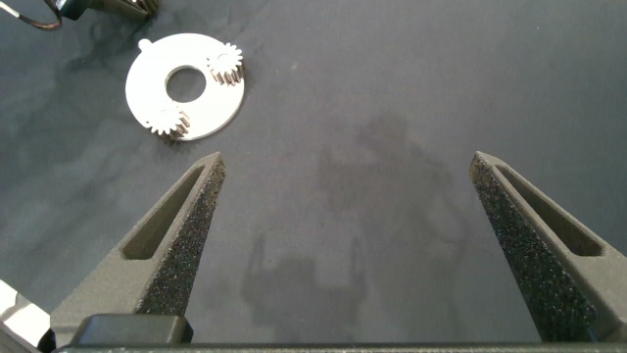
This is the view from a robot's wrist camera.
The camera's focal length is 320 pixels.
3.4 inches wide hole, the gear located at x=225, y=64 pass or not Yes.
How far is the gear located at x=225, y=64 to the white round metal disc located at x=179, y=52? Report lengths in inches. 2.6 inches.
